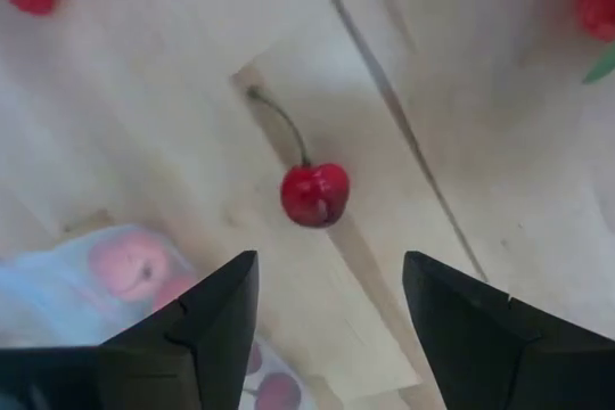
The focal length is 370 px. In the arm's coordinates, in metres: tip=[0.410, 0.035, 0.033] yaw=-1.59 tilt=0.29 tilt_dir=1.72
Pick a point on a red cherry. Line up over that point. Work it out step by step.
Red cherry: pixel (316, 195)
Where the gripper would land: (361, 218)
Offset right in the image ≈ -0.013 m
Offset up in the image ≈ 0.014 m
Image right, in the arm's axes = (cos(yaw), sin(yaw)) = (cos(-1.59), sin(-1.59)) = (-0.019, -1.000)
Image up, in the arm's axes = (-sin(yaw), cos(yaw)) = (1.000, -0.019)
Move = offset right × image right + offset up × image up = -0.013 × (-0.019, -1.000) + 0.014 × (1.000, -0.019) = (0.014, 0.013) m
New position = tip + move = (0.410, 0.035) + (0.014, 0.013) = (0.424, 0.048) m
Distance to move = √(0.014² + 0.013²) = 0.019 m
Lined up to begin with (within 0.02 m)? 0.019 < 0.02, so yes
